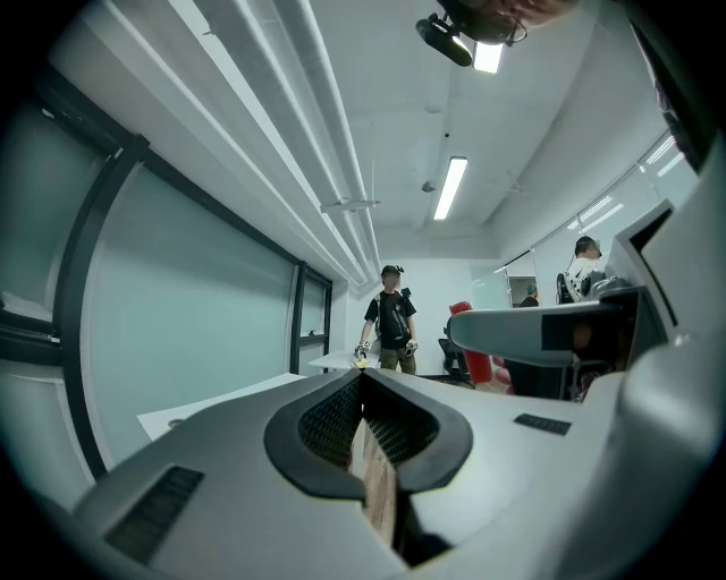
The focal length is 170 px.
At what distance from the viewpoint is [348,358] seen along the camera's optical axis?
175.0cm

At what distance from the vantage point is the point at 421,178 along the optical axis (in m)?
2.350

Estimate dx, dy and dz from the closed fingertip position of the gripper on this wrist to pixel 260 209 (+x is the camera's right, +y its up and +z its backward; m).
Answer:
(-0.626, 0.533, -0.796)

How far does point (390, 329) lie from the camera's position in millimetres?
1907

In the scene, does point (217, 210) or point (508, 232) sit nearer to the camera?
point (217, 210)

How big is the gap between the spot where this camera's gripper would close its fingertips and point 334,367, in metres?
1.435

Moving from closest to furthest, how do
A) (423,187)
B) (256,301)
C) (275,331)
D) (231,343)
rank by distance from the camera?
(231,343)
(256,301)
(275,331)
(423,187)

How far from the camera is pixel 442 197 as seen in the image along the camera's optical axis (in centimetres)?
204.0

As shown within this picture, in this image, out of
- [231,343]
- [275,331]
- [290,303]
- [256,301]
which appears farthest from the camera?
[290,303]

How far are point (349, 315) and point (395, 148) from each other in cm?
258.4

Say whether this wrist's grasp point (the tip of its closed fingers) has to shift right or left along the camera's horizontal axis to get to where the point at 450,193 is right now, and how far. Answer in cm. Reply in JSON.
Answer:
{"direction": "right", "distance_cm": 116.1}

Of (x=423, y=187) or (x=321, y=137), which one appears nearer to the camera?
(x=321, y=137)

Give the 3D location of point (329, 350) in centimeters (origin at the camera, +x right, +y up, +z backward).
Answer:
(-49.1, -97.3, -251.1)

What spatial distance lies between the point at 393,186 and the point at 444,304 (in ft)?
7.906

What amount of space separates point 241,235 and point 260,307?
0.596 meters

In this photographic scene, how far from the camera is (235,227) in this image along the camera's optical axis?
99.9cm

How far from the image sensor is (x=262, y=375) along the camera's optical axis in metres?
1.257

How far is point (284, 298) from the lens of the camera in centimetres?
162.8

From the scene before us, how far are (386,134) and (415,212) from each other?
1748 mm

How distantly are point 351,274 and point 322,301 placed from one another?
2.446 feet

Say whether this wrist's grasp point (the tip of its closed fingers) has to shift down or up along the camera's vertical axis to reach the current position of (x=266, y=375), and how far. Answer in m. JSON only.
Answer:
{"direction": "down", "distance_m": 0.724}

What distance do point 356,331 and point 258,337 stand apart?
2.371 metres

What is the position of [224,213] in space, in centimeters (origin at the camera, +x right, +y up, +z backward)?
(-86.5, 46.6, -86.0)

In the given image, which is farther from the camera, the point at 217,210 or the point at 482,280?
the point at 482,280

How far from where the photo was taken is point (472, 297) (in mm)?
3166

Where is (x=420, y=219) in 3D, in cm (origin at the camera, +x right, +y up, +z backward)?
(121.8, 142.0, -332.4)

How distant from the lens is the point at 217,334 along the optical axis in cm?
87.8
